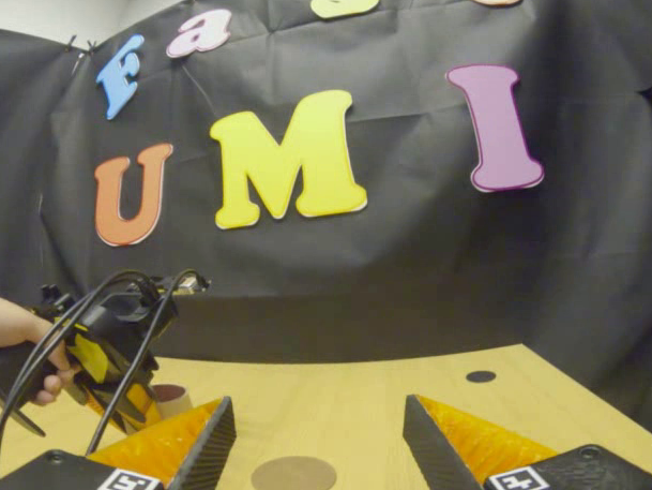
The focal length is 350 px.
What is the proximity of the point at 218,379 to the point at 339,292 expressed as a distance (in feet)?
1.149

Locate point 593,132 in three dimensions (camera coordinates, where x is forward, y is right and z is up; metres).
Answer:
(0.515, 0.559, 0.269)

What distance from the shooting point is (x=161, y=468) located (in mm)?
77

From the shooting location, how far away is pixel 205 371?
0.733 meters

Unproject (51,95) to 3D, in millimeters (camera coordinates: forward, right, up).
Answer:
(952, -1144, 719)

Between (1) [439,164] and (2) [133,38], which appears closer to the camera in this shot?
(1) [439,164]

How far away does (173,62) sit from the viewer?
0.883 meters

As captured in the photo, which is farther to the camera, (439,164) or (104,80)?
(104,80)

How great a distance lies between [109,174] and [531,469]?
1.166 m

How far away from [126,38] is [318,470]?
1626 mm

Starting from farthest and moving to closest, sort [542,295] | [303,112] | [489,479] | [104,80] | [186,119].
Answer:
[104,80], [186,119], [303,112], [542,295], [489,479]

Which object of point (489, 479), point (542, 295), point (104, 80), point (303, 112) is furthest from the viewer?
point (104, 80)

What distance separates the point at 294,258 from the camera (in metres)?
0.743

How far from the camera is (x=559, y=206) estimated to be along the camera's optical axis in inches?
22.18

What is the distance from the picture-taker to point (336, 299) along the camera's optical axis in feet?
2.375

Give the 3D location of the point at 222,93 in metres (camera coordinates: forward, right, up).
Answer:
(0.824, -0.281, 0.469)

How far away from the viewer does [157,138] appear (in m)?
0.874

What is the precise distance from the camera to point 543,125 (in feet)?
1.807

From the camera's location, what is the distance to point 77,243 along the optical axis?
2.988 feet

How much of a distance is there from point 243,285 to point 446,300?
1.484 feet

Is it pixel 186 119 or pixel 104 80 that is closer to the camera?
pixel 186 119

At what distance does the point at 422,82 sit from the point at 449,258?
17.28 inches

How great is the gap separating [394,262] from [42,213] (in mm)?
1218
